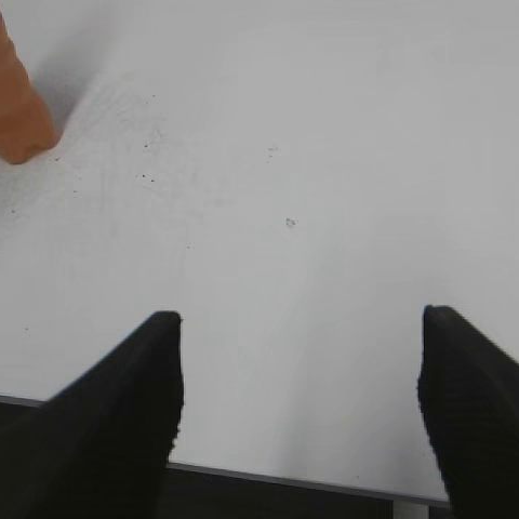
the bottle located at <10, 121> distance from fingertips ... 0.402 metres
